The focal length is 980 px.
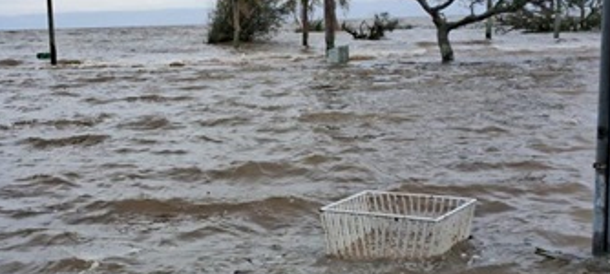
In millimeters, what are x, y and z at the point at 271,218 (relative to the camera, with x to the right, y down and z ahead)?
(-348, 836, 10057)

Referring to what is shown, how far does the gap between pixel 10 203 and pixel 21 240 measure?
1917 mm

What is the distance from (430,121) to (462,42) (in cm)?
3237

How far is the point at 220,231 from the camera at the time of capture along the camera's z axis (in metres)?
9.48

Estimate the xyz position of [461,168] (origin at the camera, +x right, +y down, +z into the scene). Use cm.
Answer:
(201, 42, 1279)

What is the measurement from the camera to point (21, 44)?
61.7 meters

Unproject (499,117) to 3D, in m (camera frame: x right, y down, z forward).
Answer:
(3.55, -0.35, 18.20)

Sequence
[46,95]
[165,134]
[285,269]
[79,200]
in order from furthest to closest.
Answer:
1. [46,95]
2. [165,134]
3. [79,200]
4. [285,269]

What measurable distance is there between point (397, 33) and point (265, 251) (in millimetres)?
54943

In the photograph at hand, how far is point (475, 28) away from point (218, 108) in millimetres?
47731

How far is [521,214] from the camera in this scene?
9.94 meters

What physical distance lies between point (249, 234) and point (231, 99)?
43.4 feet

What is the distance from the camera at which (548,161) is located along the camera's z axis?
13.2 meters

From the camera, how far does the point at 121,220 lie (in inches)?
394

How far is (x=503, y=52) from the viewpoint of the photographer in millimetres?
39935

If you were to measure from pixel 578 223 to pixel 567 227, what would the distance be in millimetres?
221

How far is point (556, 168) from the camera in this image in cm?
1263

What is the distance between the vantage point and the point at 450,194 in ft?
36.0

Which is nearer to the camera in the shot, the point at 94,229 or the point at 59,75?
the point at 94,229

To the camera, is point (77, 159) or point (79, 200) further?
point (77, 159)

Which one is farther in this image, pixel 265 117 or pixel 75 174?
pixel 265 117

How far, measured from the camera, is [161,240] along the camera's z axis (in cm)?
907

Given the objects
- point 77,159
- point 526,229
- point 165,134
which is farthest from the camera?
point 165,134
